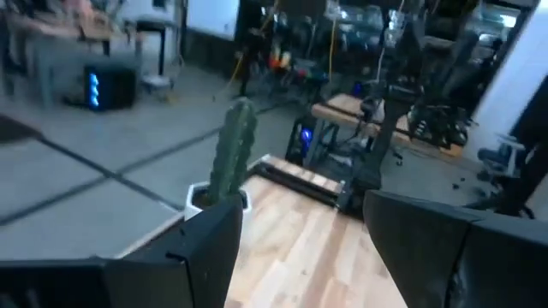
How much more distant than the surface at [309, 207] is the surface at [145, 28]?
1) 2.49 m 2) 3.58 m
1
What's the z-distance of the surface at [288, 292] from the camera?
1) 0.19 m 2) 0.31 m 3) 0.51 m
3
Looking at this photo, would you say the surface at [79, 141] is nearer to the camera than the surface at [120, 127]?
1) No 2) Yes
2
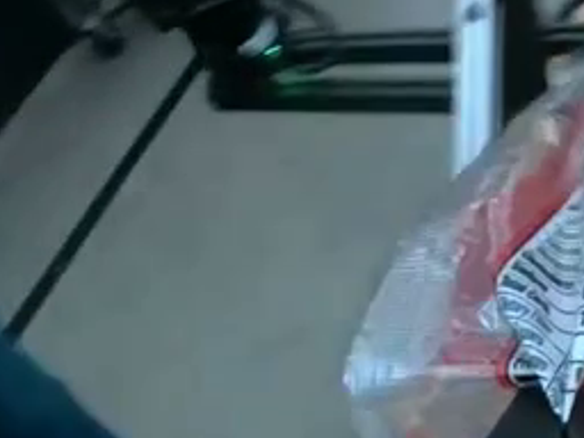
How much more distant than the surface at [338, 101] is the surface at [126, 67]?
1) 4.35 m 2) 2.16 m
2
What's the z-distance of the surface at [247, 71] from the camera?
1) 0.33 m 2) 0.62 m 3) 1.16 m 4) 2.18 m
2
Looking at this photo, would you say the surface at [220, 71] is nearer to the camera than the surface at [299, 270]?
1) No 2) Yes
2
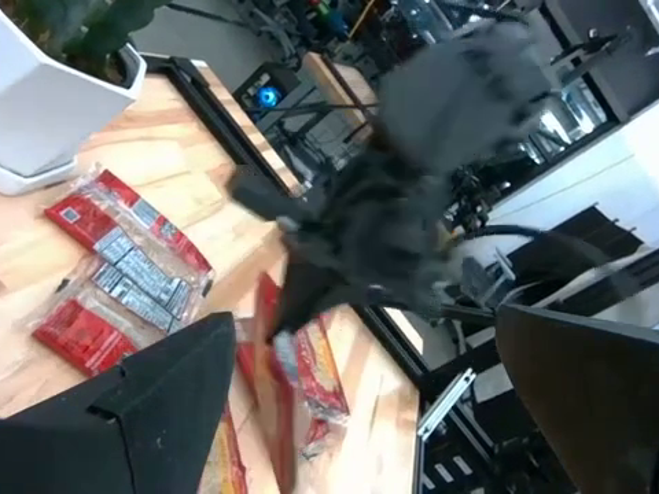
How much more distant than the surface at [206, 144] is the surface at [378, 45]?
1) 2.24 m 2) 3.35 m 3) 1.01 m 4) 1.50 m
2
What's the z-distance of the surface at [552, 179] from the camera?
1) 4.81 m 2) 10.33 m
1
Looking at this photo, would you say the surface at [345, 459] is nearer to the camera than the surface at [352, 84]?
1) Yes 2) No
1
